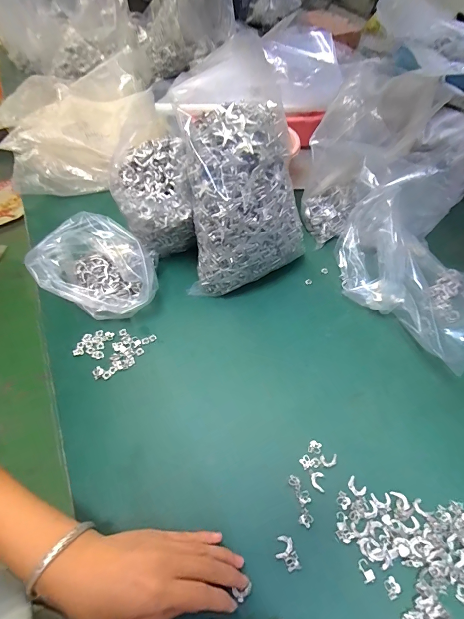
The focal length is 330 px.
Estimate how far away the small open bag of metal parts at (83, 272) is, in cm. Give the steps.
Endpoints: (54, 229), (137, 312)
Physical size ≈ 16.6 cm
Size in pixels = sqrt((137 - 54)^2 + (312 - 229)^2) = 117 px
Distance from the camera = focal length * physical size / size in pixels = 330 * 16.6 / 117 = 46.8 cm
